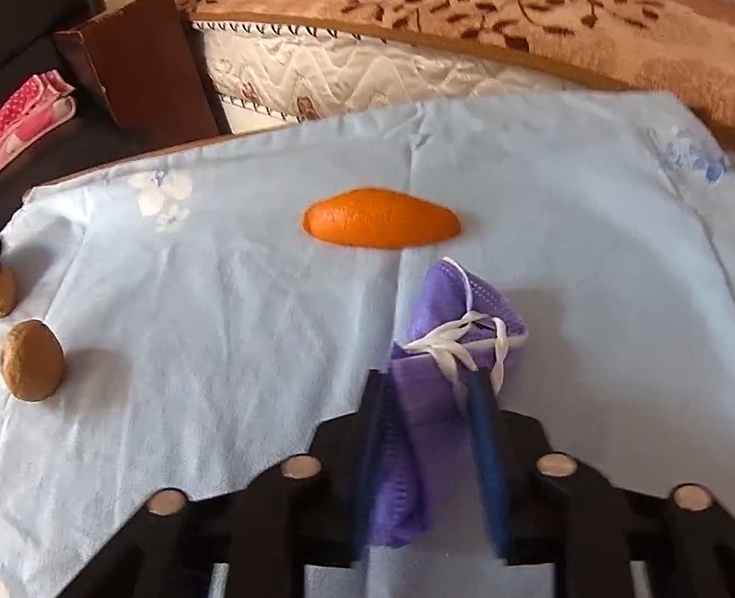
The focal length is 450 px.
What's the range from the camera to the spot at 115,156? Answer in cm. 66.2 centimeters
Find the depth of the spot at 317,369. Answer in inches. 6.5 inches
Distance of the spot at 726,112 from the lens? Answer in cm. 23.3 centimeters
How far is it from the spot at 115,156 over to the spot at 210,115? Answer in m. 0.214 meters
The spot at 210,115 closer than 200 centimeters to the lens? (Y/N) Y
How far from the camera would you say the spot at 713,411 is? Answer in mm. 119 millimeters
